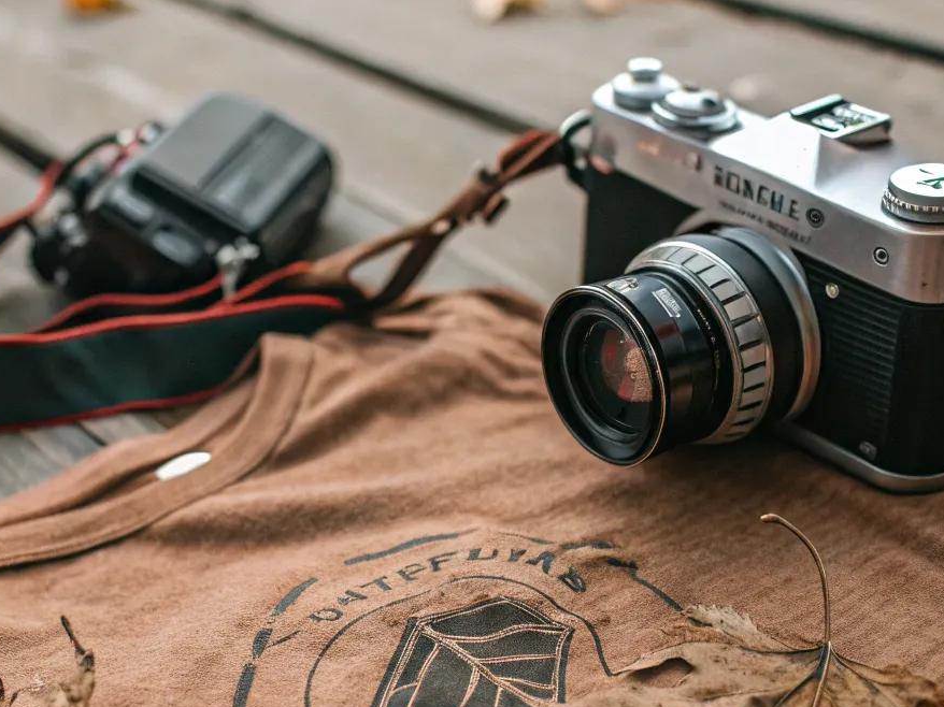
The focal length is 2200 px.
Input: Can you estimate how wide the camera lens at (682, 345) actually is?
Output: Around 0.052 metres, I'd say.
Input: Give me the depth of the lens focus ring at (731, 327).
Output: Roughly 0.562 metres from the viewpoint.
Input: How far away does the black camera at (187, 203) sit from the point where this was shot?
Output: The depth is 0.688 metres.
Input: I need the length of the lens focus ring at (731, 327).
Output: About 0.051 metres.
